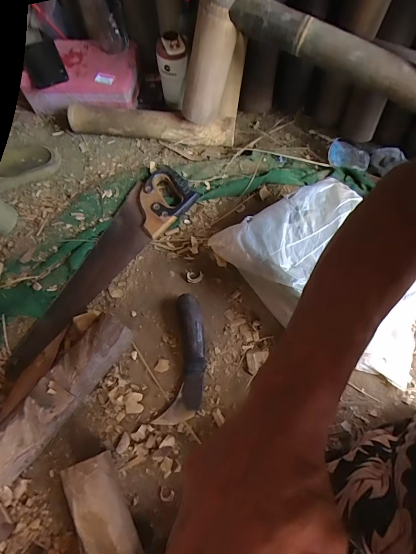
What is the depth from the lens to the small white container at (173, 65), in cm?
76.4
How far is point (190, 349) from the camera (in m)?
0.538
